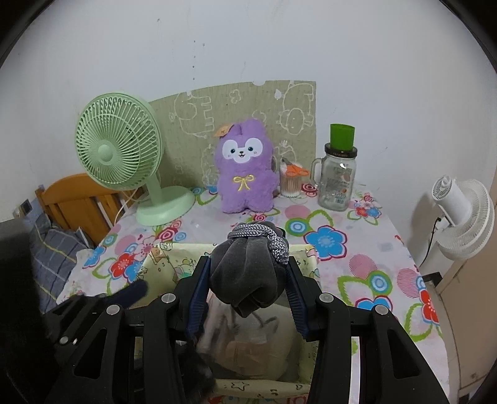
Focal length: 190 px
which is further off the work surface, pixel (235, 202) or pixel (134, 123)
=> Pixel (134, 123) is higher.
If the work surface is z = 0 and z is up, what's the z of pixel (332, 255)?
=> It's 0 mm up.
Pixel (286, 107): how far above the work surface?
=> It's 210 mm up.
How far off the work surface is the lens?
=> It's 248 mm up.
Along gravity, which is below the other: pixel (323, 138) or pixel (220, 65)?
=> It's pixel (323, 138).
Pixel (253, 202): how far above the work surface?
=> Its height is 27 mm.
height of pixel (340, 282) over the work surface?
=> It's 0 mm up.
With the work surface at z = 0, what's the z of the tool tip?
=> The tips are 144 mm up.
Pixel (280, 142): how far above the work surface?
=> Its height is 116 mm.
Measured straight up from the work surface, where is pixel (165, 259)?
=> Its height is 79 mm.
